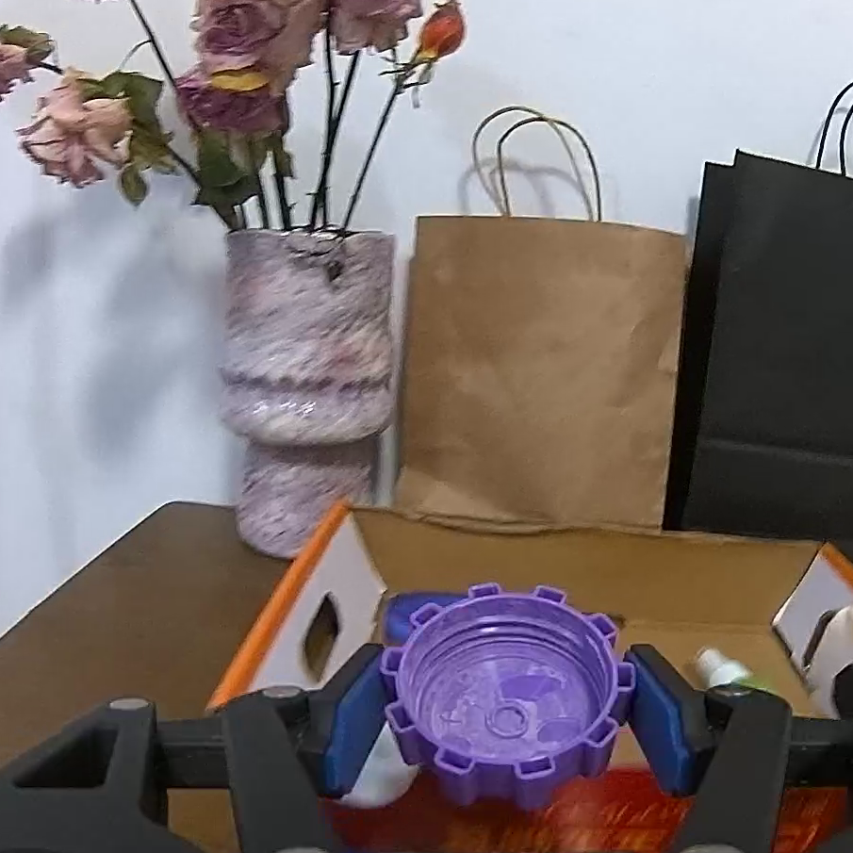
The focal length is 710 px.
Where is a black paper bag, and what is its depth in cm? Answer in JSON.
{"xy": [844, 368], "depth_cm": 44.5}
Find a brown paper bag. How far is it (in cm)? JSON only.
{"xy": [543, 372], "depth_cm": 49.8}
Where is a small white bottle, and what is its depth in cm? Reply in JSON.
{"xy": [721, 668], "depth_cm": 37.4}
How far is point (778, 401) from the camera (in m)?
0.45
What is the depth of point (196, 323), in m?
0.57
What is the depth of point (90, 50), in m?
0.48
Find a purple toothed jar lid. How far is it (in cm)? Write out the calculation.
Position in the image: (508, 698)
Edges: (386, 688), (629, 705)
Size in the image = √((629 - 386)² + (705 - 688)²) = 244 px
Real size ≈ 4.9 cm
Depth = focal length × real size / size in the image = 710 × 4.9 / 244 = 14.3 cm
